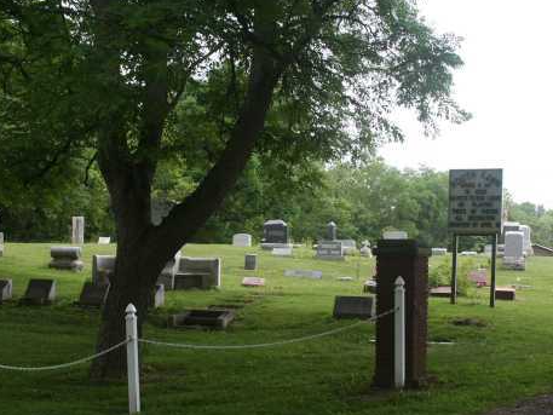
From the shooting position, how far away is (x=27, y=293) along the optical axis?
18408 mm

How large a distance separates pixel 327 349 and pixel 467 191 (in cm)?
790

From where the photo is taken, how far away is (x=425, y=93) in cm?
990

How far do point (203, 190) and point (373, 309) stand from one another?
284 inches

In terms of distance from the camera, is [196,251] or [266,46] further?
[196,251]

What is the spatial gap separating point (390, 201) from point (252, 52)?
221ft

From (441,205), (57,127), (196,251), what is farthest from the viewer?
(441,205)

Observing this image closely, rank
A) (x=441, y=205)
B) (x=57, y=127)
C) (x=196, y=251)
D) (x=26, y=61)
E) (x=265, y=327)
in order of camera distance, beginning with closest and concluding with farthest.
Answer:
(x=57, y=127) → (x=26, y=61) → (x=265, y=327) → (x=196, y=251) → (x=441, y=205)

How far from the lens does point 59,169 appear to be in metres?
12.3

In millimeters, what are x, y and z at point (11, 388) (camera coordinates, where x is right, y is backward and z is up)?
(-3368, -9586, -2310)

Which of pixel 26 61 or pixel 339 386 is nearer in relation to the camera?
pixel 339 386

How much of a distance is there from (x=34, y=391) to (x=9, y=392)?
0.30m

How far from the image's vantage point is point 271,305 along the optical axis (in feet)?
58.7

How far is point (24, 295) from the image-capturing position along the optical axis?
18.5 metres

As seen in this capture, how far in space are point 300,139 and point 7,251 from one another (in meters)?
20.4

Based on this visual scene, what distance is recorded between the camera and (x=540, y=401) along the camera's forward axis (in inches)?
306

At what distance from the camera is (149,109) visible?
8756 millimetres

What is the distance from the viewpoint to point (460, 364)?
995 cm

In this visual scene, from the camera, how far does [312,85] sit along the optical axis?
9708 millimetres

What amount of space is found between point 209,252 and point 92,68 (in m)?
25.4

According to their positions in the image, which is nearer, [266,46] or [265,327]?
[266,46]

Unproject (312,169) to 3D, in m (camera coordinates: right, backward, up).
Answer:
(0.65, -13.40, 0.67)

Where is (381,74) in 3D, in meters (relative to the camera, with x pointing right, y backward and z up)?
(1.45, -10.25, 1.83)
